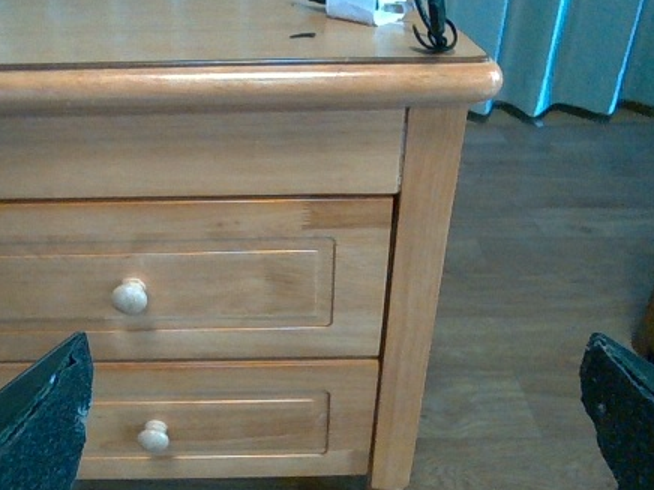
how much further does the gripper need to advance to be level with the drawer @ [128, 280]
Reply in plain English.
Close to 28 cm.

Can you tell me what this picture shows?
A light wooden cabinet with round-knobbed drawers stands on a dark floor, with a black cable and a white item on top and blue-green curtains behind.

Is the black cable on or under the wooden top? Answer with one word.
On

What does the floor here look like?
Dark greyish-brown wood-look planks

